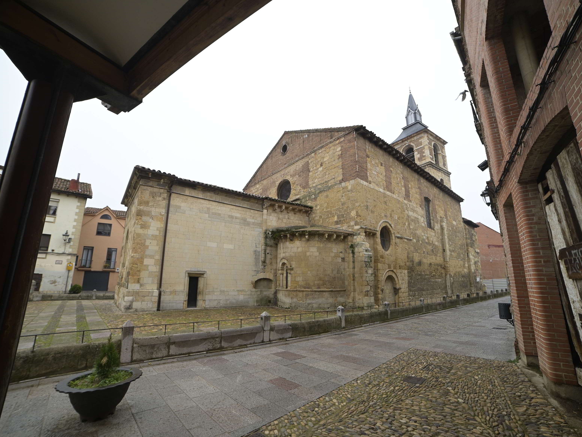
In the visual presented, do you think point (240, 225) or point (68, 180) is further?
point (68, 180)

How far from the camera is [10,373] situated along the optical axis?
1.77 m

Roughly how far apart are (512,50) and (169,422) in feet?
32.0

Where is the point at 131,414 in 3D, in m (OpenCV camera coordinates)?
(-2.32, 2.87, 3.94)

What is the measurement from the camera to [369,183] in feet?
56.5

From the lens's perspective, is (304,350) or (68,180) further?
(68,180)

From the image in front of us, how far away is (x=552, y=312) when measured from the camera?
161 inches

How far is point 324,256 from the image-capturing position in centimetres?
1493

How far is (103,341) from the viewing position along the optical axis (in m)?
6.31

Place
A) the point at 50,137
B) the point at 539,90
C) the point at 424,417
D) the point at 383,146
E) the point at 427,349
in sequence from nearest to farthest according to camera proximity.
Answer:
1. the point at 50,137
2. the point at 539,90
3. the point at 424,417
4. the point at 427,349
5. the point at 383,146

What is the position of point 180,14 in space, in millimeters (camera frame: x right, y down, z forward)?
(-913, -1702, 2236)

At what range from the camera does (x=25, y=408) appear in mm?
4058

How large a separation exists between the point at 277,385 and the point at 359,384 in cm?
157

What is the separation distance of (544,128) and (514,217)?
373cm

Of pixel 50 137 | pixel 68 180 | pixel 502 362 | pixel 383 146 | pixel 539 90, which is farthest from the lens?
pixel 68 180

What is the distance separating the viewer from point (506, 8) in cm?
473

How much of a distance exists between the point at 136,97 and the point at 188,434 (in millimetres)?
4111

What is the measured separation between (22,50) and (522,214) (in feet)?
22.3

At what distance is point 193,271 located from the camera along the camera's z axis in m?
14.3

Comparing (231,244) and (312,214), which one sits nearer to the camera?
(231,244)

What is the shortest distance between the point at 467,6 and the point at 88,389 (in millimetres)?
11254

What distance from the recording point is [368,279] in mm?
14865

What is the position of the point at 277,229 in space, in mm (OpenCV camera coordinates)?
(-819, 746, 17061)
